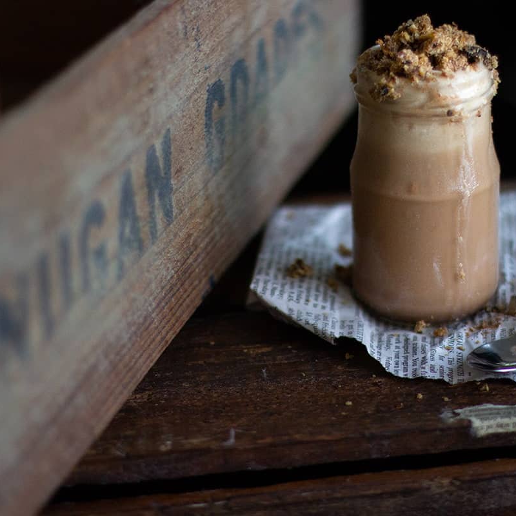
Operator: Between the point at column 184, row 372 and the crumpled newspaper near column 449, row 353, how far is it, in cm?
Robot: They're about 11.9cm apart.
Operator: Looking at this photo, what's the depth of the crumpled newspaper near column 449, row 353, in cm?
Robot: I'd estimate 59.7cm.
Operator: What distance separates the glass jar from the camera, in cm?
Robot: It's 58.8cm away.
Operator: What's the as-the-crow-flies distance from the glass jar near column 426, row 198 to the point at column 170, row 278, in cm?
Robot: I'd say 11.9cm.
Operator: Can you measure the point at column 191, row 413 to the point at column 393, row 151, in cm?
Robot: Roughly 14.4cm.
